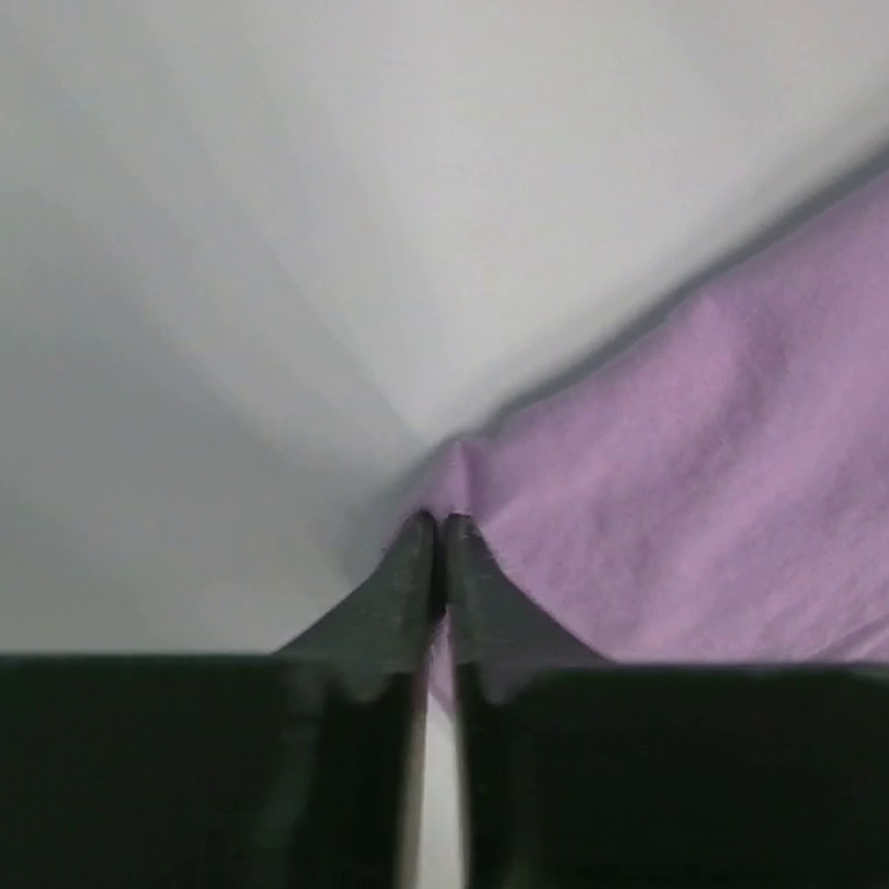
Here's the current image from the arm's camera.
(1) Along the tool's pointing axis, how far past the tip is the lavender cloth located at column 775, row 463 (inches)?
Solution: 0.5in.
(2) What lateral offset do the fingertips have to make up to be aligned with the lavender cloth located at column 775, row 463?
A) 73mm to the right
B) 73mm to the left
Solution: A
